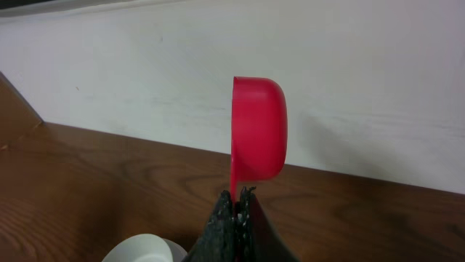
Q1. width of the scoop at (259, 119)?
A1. 2.4 cm

